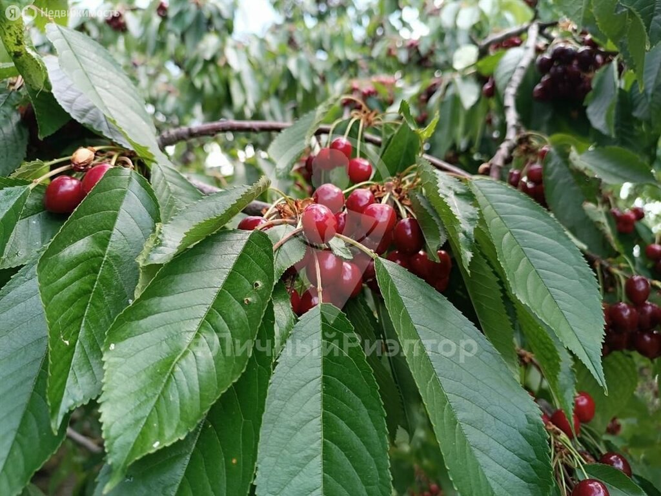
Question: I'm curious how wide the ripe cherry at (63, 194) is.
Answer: 2 centimetres

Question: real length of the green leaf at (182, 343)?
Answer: 13 centimetres

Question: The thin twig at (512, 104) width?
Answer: 1 centimetre

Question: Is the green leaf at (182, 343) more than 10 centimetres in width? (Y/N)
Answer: N

